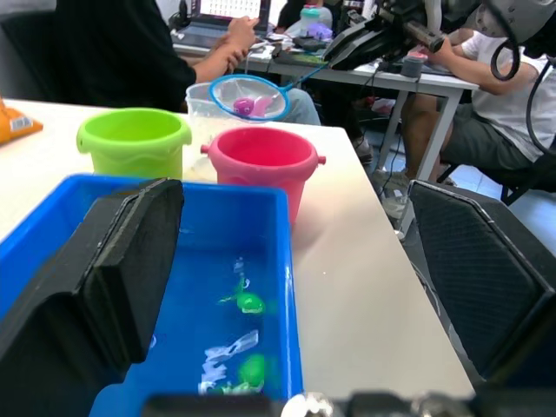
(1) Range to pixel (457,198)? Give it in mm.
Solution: 76
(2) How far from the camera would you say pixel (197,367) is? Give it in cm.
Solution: 22.4
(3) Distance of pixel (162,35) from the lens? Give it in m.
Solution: 0.852
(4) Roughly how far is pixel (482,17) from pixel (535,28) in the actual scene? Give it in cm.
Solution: 4.6
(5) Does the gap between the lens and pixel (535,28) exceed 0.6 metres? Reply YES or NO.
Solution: NO.
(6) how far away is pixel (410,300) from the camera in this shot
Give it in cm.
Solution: 32.0
